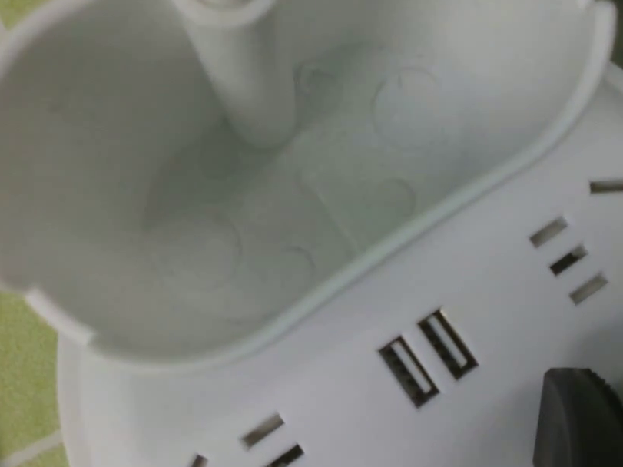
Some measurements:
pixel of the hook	No hook in this image
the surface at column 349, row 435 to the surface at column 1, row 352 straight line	3.1 in
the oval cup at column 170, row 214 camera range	5.0 in
